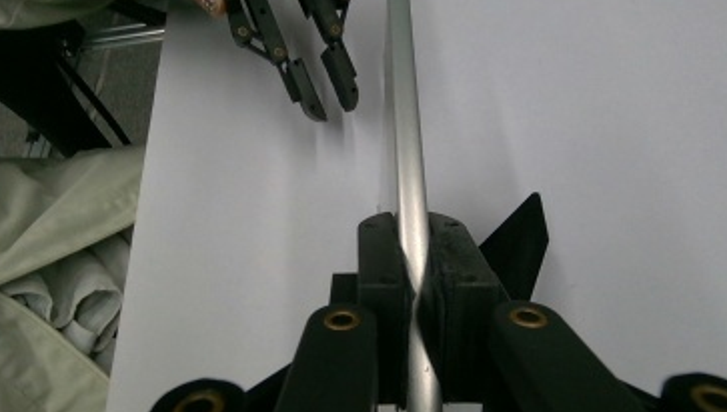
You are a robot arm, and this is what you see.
**Can you tell how much farther the camera is from the point at x=157, y=201 than from the point at x=445, y=299? (in centimetres) Roughly is fine. Digits only.**
22

**Tell me how far into the scene the black back stand near x=519, y=241 sits, measured from the camera. (in centimetres) Roughly is fine. Digits only.**
25

**Tell me how far into the scene the point at x=105, y=339 sits, measured from the camera. (in centimetres) Roughly is fine. Digits only.**
35

